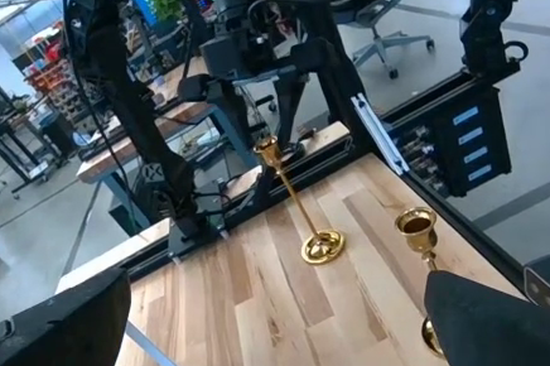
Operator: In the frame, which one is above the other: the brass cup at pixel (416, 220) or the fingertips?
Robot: The brass cup at pixel (416, 220).
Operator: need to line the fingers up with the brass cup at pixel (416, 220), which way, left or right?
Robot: Right.
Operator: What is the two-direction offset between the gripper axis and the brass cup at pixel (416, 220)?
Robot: Right 0.130 m and down 0.059 m.
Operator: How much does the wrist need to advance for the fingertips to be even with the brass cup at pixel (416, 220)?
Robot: Around 0.230 m.
